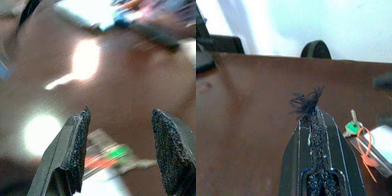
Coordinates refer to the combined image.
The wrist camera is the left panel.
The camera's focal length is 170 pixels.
Question: How far away from the viewer does the blurred keys @ [112, 154] sit (centimeters)? Roughly is fine.
Answer: About 17 centimetres.

Question: Which of these is closer to the viewer: the spot at [164, 132] or the spot at [24, 83]?
Answer: The closer one is the spot at [164, 132].

Question: Tell me if the spot at [164, 186] is nearer to the camera than 4.4 centimetres. Yes or no?
Answer: no

Question: Does the spot at [158, 137] sit beyond the 20 centimetres mark from the camera? Yes or no?
Answer: no

Question: How far does the camera sit from the spot at [150, 46] (centimeters)? Roughly is fine.
Answer: 41 centimetres or so.

